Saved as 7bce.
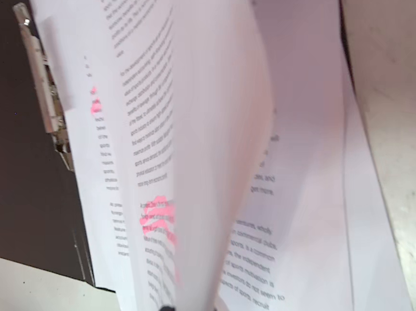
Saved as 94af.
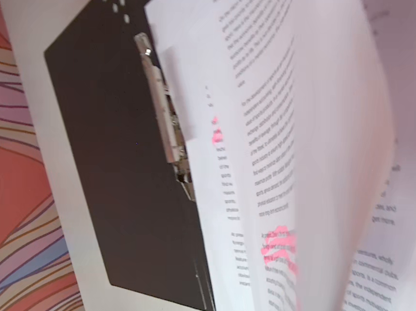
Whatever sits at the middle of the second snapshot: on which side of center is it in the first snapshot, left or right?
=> left
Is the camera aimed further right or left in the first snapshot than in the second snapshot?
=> right
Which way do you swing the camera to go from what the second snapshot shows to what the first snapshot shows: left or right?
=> right
